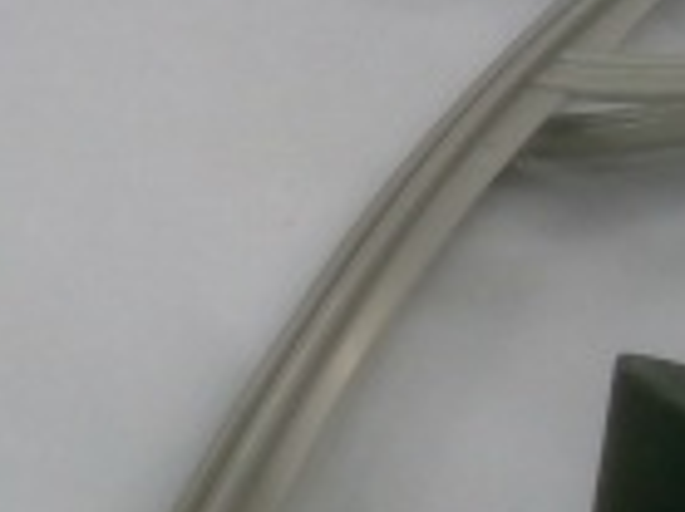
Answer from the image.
<question>Let me know the depth of the point at (396, 32). Use metres. Answer in JSON.</question>
<answer>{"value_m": 0.223}</answer>
<question>Depth order question: does the point at (362, 425) come after the point at (165, 61) going away from the camera? Answer in JSON.</question>
<answer>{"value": false}</answer>
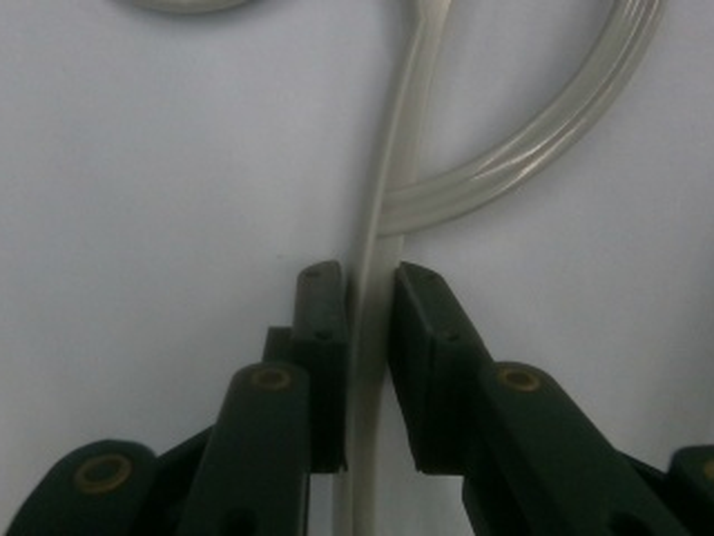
<question>Let me know the depth of the point at (132, 318). Use metres. Answer in JSON.</question>
<answer>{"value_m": 0.110}</answer>
